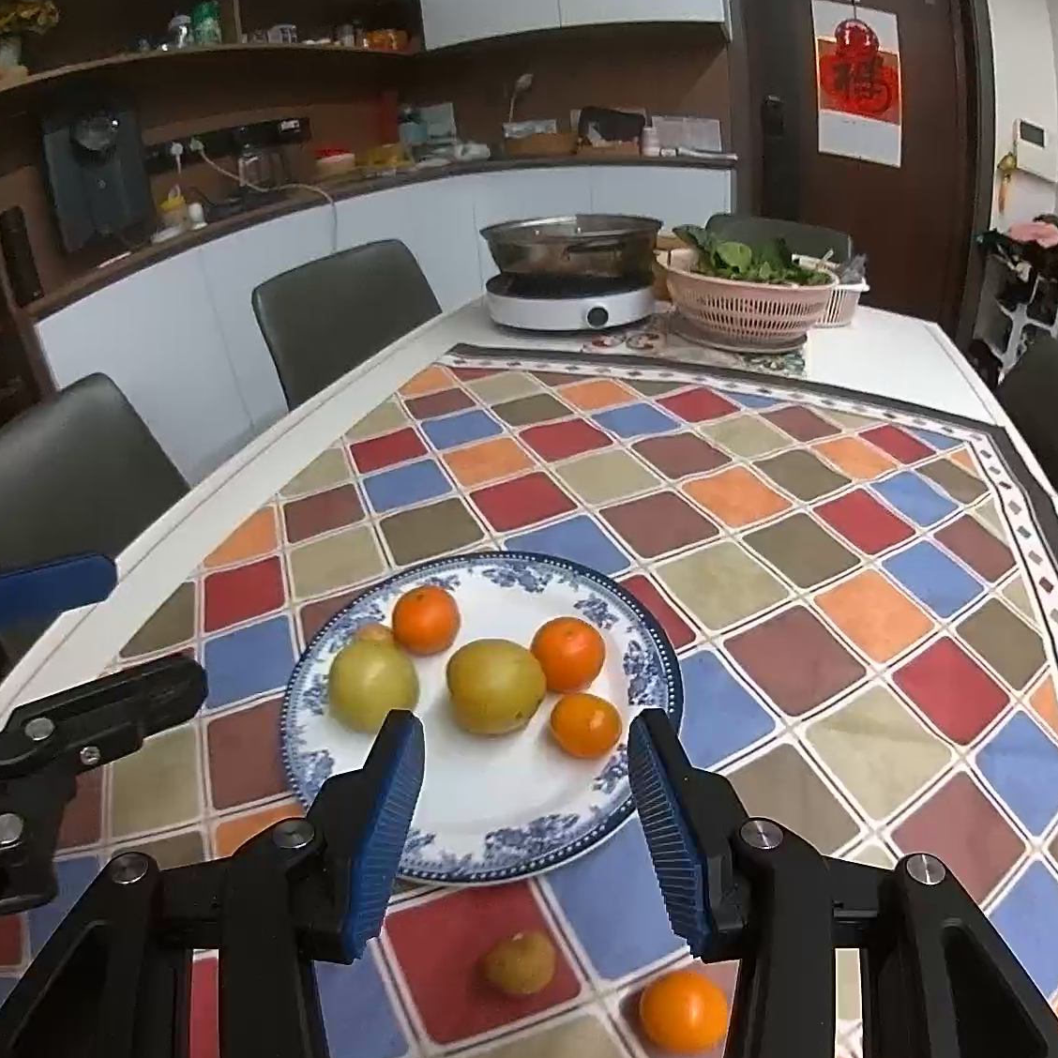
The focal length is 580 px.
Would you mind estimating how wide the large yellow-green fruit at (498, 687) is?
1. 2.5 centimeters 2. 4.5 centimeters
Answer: 2
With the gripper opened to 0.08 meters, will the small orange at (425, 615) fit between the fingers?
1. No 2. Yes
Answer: 2
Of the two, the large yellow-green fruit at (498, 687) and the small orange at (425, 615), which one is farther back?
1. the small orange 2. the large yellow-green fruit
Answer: 1
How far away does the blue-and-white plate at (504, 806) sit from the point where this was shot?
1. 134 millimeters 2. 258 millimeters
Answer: 2
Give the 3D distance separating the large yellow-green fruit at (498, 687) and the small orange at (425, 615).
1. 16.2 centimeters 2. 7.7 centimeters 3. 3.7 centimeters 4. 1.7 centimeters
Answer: 2
